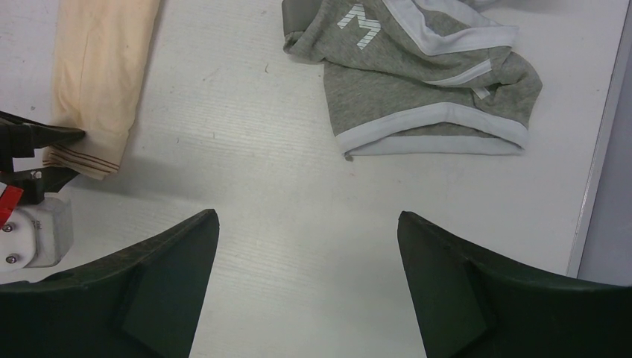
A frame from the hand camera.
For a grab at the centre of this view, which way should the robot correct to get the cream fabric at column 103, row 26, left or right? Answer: left
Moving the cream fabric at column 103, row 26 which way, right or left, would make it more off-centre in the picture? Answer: left
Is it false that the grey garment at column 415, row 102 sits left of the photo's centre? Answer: yes
